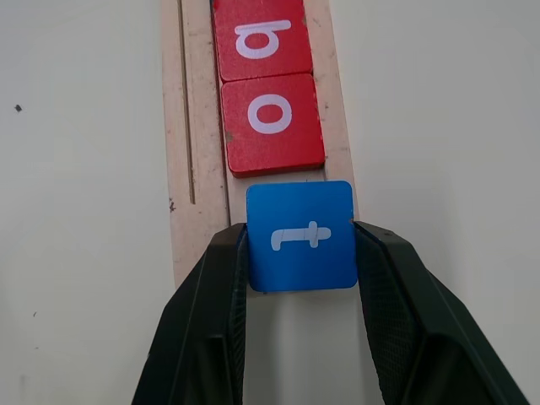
What depth does the camera see pixel (312, 367) at?
1: 21.6 centimeters
2: 10.2 centimeters
=> 2: 10.2 centimeters
What's the distance to pixel (229, 206) from the camera position?
1: 10.7 centimeters
2: 23.1 centimeters
3: 15.8 centimeters
=> 1: 10.7 centimeters
Depth check: which is nearer the camera, pixel (255, 88) or pixel (396, 312)?
1: pixel (255, 88)
2: pixel (396, 312)
=> 2: pixel (396, 312)
Distance of pixel (278, 132) relative to pixel (396, 312)?
1: 6.2 centimeters
2: 4.4 centimeters
=> 1: 6.2 centimeters
Pixel (34, 116) from pixel (229, 206), distance?
1: 4.0 centimeters
2: 7.8 centimeters
=> 2: 7.8 centimeters
